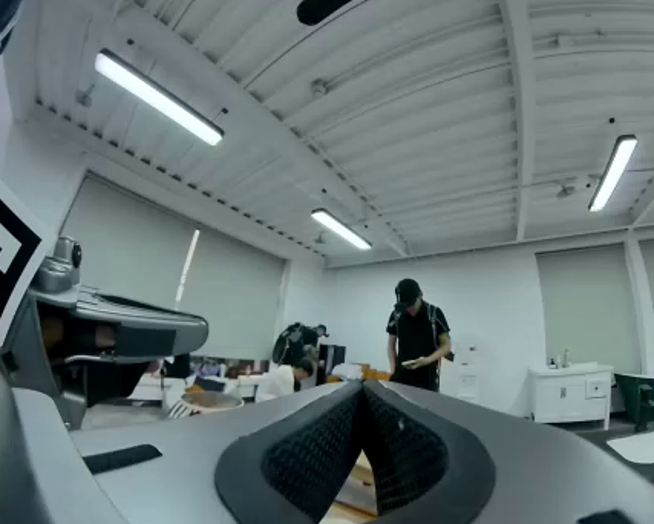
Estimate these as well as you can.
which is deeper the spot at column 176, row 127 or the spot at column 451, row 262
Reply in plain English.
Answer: The spot at column 451, row 262.
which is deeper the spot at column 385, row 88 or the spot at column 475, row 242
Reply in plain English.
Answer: The spot at column 475, row 242.
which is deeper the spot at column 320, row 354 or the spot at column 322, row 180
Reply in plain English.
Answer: The spot at column 320, row 354.
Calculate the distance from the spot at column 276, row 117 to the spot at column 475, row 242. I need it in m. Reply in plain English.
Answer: The distance is about 3.07m.
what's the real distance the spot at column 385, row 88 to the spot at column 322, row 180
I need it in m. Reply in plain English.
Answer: The distance is about 1.05m.
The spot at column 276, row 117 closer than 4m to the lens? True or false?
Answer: true
